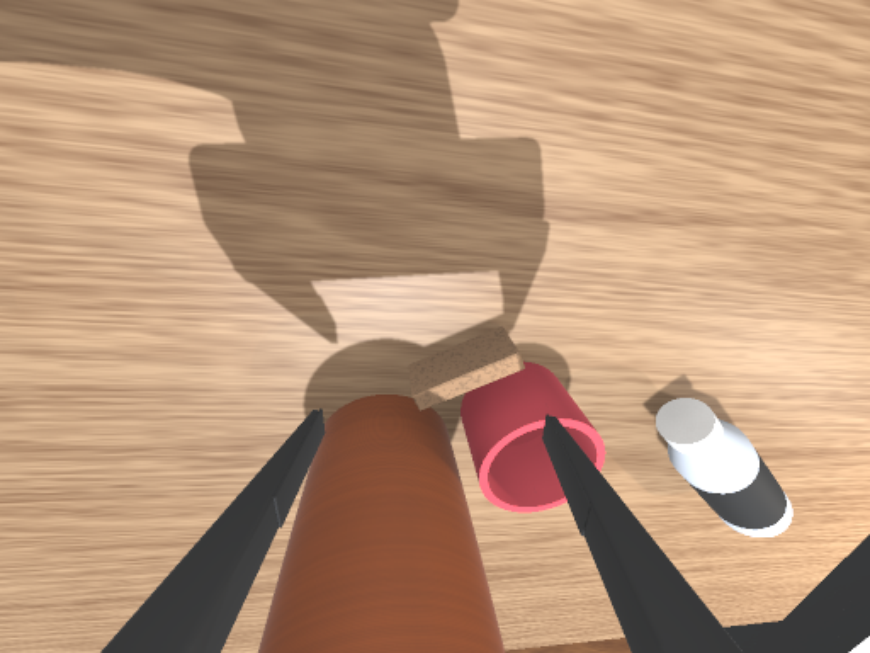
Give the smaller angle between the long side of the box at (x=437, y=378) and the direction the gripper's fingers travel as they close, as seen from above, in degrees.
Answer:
23°
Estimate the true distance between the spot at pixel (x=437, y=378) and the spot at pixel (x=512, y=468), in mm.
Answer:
81 millimeters
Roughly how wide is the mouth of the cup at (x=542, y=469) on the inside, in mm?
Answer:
55 millimeters
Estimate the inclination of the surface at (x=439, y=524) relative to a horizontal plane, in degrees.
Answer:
88°
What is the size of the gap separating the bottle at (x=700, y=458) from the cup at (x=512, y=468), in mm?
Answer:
55 millimeters
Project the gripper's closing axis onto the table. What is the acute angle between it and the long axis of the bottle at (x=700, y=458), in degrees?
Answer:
45°
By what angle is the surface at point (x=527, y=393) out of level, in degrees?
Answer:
90°
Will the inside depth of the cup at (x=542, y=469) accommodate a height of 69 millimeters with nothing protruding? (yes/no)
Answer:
no
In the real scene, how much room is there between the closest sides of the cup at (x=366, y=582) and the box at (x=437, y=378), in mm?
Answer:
12 millimeters
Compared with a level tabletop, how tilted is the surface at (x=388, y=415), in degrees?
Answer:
88°
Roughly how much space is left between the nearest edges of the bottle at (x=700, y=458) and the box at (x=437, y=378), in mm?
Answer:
110 millimeters
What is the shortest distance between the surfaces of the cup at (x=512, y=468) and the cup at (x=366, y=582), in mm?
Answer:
8 millimeters
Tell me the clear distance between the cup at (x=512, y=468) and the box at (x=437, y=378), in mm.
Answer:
14 millimeters
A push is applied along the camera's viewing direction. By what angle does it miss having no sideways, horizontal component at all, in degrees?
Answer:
28°
